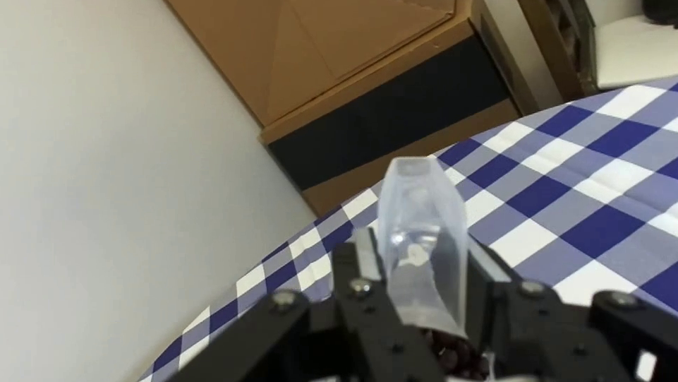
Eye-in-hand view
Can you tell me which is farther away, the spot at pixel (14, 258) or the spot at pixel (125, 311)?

spot at pixel (125, 311)

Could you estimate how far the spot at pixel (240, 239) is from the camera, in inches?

43.7

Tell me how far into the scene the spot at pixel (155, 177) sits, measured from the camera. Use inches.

37.8

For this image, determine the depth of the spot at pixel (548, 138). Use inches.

21.0

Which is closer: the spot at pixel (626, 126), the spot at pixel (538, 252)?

spot at pixel (538, 252)

